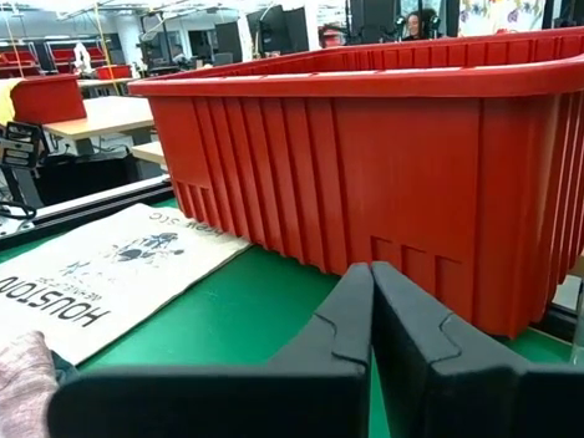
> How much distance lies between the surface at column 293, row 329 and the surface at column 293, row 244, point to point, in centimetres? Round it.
Approximately 12 centimetres
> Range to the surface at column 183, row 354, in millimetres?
Approximately 369 millimetres
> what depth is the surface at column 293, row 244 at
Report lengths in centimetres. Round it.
Approximately 47 centimetres
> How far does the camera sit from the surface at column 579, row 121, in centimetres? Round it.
Approximately 27 centimetres
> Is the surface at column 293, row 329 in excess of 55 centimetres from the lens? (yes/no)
No
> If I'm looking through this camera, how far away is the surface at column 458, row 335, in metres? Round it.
Approximately 0.07 metres
